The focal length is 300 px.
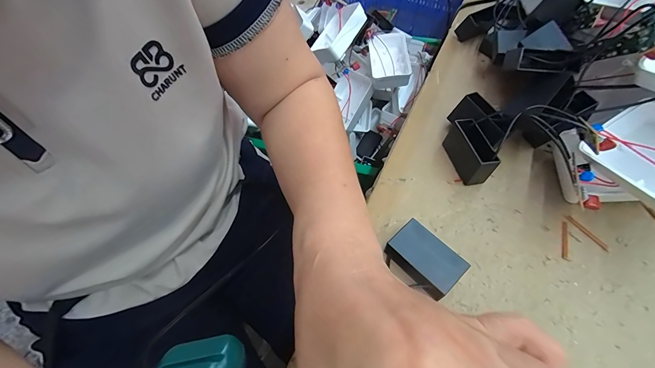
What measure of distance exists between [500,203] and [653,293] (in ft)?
0.345

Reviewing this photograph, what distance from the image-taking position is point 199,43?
7.37 inches

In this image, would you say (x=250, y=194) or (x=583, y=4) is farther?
(x=250, y=194)

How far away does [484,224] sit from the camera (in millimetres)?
234

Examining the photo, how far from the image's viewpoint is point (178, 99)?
0.646 ft

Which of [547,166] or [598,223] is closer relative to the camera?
[598,223]

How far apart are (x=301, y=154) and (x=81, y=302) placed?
0.862ft

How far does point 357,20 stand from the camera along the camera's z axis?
1.498 feet

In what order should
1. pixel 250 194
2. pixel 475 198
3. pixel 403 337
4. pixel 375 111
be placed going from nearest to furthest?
pixel 403 337 < pixel 475 198 < pixel 250 194 < pixel 375 111

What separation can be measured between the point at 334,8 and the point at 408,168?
32.9cm

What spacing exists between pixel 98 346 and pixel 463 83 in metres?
0.455

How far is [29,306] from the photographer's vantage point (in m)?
0.297

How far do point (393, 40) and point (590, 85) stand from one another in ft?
0.917

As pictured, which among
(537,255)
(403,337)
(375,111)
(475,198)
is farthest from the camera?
(375,111)

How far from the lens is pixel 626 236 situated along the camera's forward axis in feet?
0.737

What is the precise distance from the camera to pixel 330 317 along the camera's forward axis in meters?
0.126

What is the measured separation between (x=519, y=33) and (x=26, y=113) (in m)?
0.393

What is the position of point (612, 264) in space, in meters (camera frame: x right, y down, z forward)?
(0.202, 0.057, 0.215)

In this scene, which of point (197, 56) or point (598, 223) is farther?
point (598, 223)

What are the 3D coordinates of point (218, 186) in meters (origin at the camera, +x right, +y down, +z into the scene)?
(-0.106, 0.003, 0.295)

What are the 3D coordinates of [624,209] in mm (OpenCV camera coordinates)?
(233, 20, 238)

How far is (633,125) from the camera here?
9.13 inches

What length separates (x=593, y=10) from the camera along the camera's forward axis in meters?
0.248
